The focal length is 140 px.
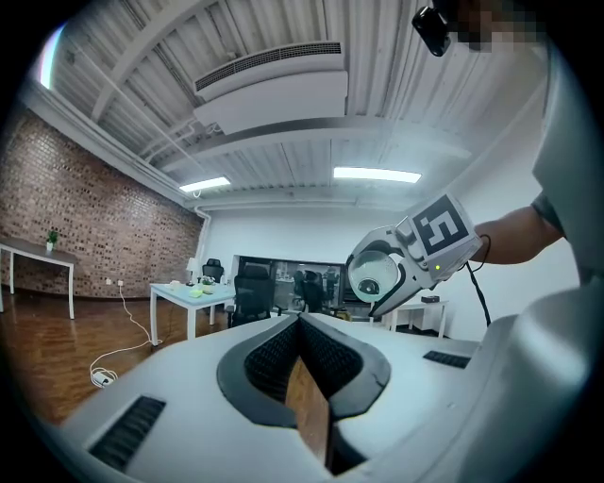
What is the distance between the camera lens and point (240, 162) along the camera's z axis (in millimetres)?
2350

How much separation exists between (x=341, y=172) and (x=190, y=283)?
244.9cm

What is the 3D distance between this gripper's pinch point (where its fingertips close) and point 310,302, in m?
2.029

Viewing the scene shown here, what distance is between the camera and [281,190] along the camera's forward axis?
306.2 cm

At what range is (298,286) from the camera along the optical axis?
3.198 meters

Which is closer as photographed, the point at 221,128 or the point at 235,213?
the point at 221,128

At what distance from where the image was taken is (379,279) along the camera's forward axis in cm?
19.2

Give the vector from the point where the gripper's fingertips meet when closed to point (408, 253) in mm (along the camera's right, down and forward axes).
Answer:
(132, -35, 52)

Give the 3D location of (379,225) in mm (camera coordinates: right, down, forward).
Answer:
(1671, -291, 2826)

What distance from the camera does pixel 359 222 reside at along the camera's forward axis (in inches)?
115.43

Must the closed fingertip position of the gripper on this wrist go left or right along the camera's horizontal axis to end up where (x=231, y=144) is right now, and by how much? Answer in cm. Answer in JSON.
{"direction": "left", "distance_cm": 95.0}

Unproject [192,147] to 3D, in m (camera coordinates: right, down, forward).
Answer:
(-1.809, -1.522, 1.767)

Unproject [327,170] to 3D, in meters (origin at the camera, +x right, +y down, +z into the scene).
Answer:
(0.464, -1.272, 2.447)

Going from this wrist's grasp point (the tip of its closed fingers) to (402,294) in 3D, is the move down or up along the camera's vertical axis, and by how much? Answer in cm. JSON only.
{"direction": "down", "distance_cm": 2.0}

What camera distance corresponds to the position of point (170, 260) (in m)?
2.686

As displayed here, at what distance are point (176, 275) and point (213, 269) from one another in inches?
42.30

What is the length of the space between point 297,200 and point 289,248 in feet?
3.594

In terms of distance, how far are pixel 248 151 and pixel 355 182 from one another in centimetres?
208.7

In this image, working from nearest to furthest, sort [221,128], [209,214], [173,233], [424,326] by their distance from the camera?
1. [221,128]
2. [424,326]
3. [173,233]
4. [209,214]

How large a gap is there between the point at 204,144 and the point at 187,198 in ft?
6.356

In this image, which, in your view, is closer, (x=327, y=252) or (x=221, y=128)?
(x=221, y=128)

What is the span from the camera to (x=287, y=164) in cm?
239.7

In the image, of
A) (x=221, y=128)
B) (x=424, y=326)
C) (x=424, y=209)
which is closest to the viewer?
(x=424, y=209)

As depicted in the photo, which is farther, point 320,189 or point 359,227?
point 359,227

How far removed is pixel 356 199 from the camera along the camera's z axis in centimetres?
232.3

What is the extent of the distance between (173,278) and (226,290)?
230.0 cm

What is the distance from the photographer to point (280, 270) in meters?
3.309
